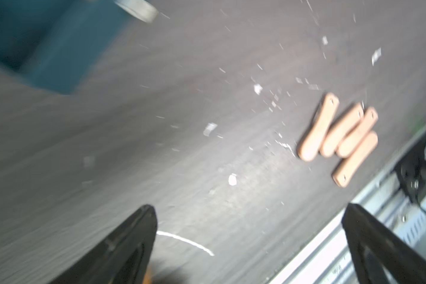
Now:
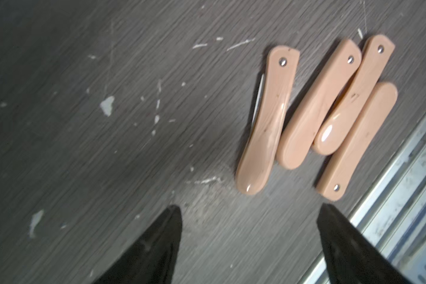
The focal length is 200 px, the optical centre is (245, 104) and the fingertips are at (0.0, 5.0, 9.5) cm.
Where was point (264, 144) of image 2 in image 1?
[317, 136]
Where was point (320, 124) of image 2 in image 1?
[341, 139]
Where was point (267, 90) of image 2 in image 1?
[324, 110]
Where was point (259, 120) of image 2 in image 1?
[318, 123]
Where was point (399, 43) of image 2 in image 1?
[380, 117]
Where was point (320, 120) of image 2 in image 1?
[341, 136]
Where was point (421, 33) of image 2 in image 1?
[390, 117]
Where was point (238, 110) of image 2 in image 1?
[306, 116]
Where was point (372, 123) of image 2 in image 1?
[365, 150]
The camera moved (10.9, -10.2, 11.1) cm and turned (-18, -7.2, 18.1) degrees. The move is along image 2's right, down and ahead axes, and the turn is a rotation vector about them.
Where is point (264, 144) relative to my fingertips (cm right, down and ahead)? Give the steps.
In image 1: (317, 136)
Lens distortion: small
Without the rotation = (317, 136) rotated by (18, 7.2, -18.1) degrees = (345, 43)
Parallax in y = 43 - 144 = -101 px
Pixels from centre = 43 - 104 = -61 px
Depth = (focal length · move down - pixels from centre · move ahead) / parallax = (200 · (-10.2) - (-61) · 11.1) / (-101) = (-2040 - (-677.1)) / (-101) = -1362.9 / (-101) = 13.5 cm
Right of the camera = (x - centre x) · depth / focal length = (264 - 245) · 13.5 / 200 = 1.3 cm
Down from the camera = (y - centre y) · depth / focal length = (144 - 104) · 13.5 / 200 = 2.7 cm
From the fingertips = (right, down, depth) - fingertips = (1.3, 2.7, 13.5) - (0.0, 5.0, 9.5) = (1.3, -2.3, 4.0) cm
If I closed now, would that point be between the fingertips? no
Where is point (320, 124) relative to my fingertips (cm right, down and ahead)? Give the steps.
In image 1: (341, 139)
Lens distortion: small
Without the rotation = (341, 139) rotated by (18, 7.2, -18.1) degrees = (373, 38)
Parallax in y = 38 - 124 = -86 px
Pixels from centre = 38 - 104 = -66 px
Depth = (focal length · move down - pixels from centre · move ahead) / parallax = (200 · (-10.2) - (-66) · 11.1) / (-86) = (-2040 - (-732.6)) / (-86) = -1307.4 / (-86) = 15.2 cm
Right of the camera = (x - centre x) · depth / focal length = (320 - 245) · 15.2 / 200 = 5.7 cm
Down from the camera = (y - centre y) · depth / focal length = (124 - 104) · 15.2 / 200 = 1.5 cm
From the fingertips = (right, down, depth) - fingertips = (5.7, 1.5, 15.2) - (0.0, 5.0, 9.5) = (5.7, -3.5, 5.7) cm
If I closed now, would that point be between the fingertips? no
